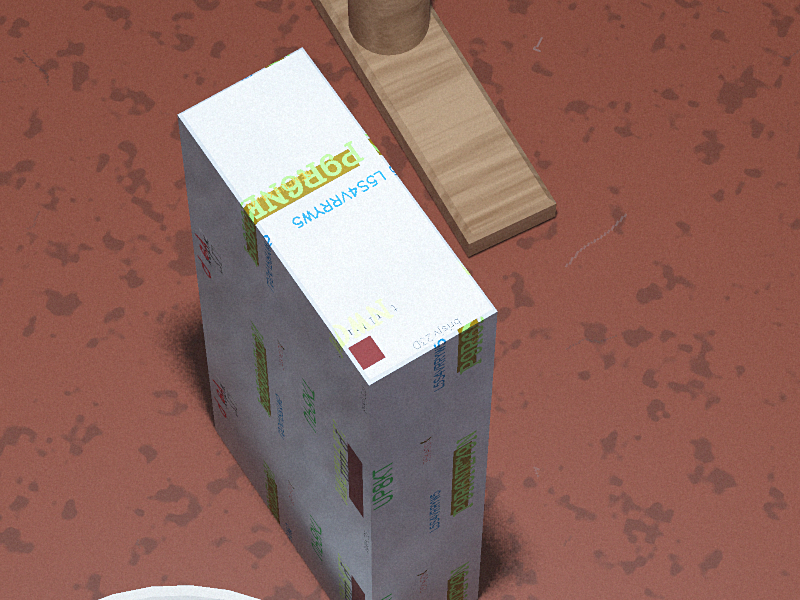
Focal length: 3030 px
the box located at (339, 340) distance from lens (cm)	70.2
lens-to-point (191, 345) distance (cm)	90.3
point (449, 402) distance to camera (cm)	73.4
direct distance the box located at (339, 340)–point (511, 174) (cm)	22.5
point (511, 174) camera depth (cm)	91.6
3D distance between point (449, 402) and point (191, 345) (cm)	18.5
